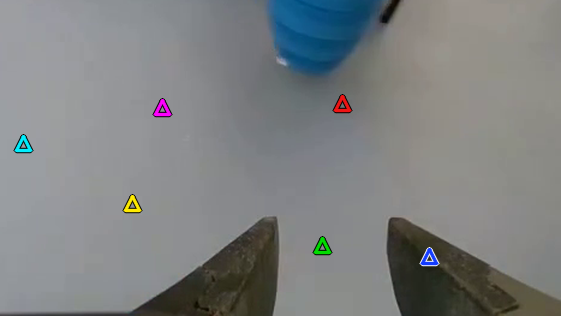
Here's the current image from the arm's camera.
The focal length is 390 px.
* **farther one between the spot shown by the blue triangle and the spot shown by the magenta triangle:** the spot shown by the magenta triangle
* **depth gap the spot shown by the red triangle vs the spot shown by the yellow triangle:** 2.8 inches
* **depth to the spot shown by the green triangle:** 10.7 inches
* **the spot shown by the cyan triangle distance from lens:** 10.5 inches
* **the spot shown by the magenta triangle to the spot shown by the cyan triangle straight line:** 3.7 inches
